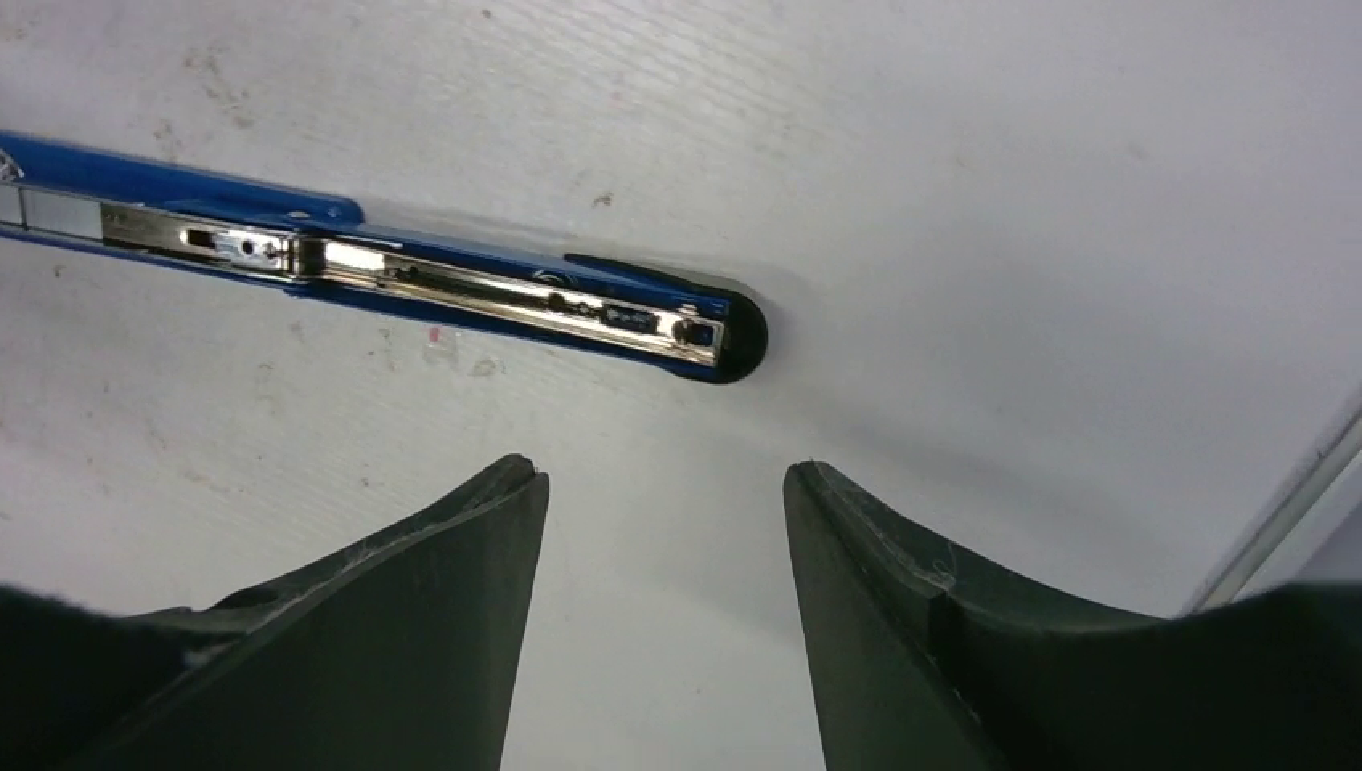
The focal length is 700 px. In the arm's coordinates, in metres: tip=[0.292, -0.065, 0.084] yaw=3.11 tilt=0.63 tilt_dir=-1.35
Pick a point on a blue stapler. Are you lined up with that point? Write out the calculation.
Blue stapler: at (138, 209)
Going straight down, the gripper lands at: (706, 382)
Offset right in the image: about -0.175 m
Offset up in the image: about 0.052 m
Image right, in the arm's axes = (cos(yaw), sin(yaw)) = (cos(3.11), sin(3.11)) = (-1.000, 0.032)
Image up, in the arm's axes = (-sin(yaw), cos(yaw)) = (-0.032, -1.000)
Move = offset right * image right + offset up * image up = -0.175 * (-1.000, 0.032) + 0.052 * (-0.032, -1.000) = (0.173, -0.058) m
New position = tip + move = (0.292, -0.065) + (0.173, -0.058) = (0.465, -0.123) m
Distance to move = sqrt(0.173^2 + (-0.058)^2) = 0.182 m
Lined up (within 0.02 m)? 0.182 >= 0.02, so no
